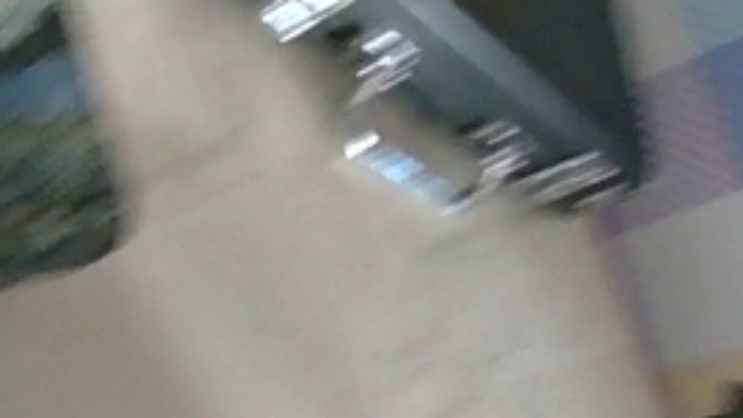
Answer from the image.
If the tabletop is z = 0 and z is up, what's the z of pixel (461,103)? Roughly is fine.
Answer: 3 cm
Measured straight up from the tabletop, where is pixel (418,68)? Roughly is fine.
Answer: 3 cm
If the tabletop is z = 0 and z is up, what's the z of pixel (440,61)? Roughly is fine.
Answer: 4 cm
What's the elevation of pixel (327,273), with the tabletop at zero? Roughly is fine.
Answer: 0 cm
